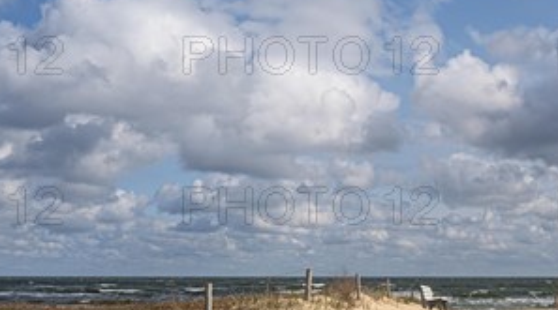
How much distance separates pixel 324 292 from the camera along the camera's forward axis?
82.9ft

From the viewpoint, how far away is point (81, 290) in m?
73.5

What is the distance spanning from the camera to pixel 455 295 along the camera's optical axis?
6025 cm

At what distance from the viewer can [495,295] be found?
59.3m

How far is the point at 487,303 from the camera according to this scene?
2000 inches

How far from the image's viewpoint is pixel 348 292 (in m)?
25.6

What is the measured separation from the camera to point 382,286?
3340 centimetres

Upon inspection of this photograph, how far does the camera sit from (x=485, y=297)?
57822 mm

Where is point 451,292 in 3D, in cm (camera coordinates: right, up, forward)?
(1404, -1117, 6625)

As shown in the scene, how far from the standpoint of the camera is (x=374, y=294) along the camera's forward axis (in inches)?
1129
